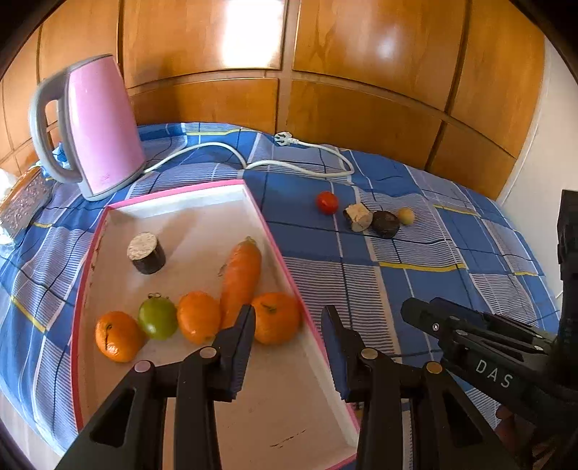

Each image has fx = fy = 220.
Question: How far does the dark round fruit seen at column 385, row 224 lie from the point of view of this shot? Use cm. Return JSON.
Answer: {"answer_cm": 25.7}

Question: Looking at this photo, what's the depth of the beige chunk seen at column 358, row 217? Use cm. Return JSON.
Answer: {"answer_cm": 25.3}

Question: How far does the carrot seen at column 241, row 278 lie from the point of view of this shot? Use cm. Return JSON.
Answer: {"answer_cm": 16.9}

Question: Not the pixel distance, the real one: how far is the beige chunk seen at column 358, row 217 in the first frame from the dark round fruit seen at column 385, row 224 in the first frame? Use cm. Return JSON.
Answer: {"answer_cm": 4.0}

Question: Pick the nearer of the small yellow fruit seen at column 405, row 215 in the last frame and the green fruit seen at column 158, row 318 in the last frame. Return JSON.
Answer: {"answer": "green fruit"}

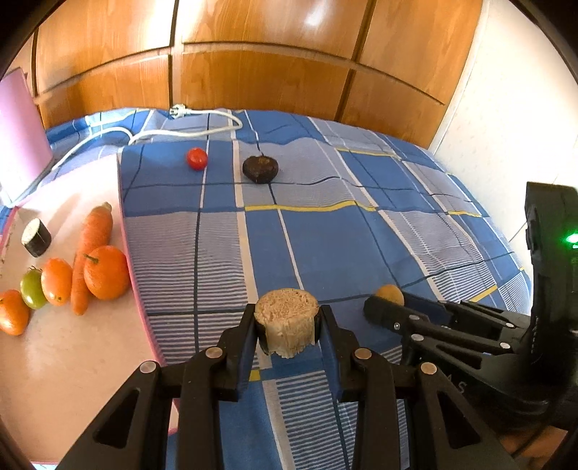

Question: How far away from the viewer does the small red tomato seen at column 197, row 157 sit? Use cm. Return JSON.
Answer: {"answer_cm": 23.4}

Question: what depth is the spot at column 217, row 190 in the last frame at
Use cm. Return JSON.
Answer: {"answer_cm": 22.7}

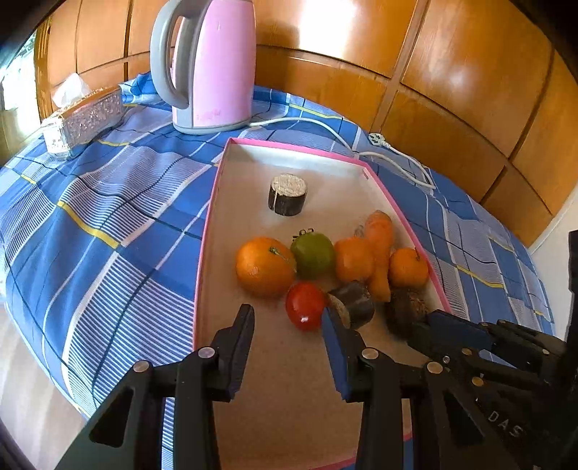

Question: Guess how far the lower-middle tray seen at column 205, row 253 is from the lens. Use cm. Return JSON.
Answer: {"answer_cm": 13.3}

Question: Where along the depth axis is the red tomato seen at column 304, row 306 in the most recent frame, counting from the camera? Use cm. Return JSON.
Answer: {"answer_cm": 13.0}

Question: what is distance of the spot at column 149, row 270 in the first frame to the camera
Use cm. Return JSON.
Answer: {"answer_cm": 18.1}

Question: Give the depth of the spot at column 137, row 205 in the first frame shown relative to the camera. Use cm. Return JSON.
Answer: {"answer_cm": 22.3}

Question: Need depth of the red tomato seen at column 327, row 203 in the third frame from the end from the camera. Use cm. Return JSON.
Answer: {"answer_cm": 27.3}

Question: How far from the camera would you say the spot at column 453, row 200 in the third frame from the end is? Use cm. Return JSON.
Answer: {"answer_cm": 37.2}

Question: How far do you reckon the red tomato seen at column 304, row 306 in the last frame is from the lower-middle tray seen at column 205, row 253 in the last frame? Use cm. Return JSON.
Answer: {"answer_cm": 6.9}

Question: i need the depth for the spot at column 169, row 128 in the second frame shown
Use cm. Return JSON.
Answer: {"answer_cm": 29.8}

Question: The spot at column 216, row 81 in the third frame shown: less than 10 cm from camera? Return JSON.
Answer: {"answer": false}

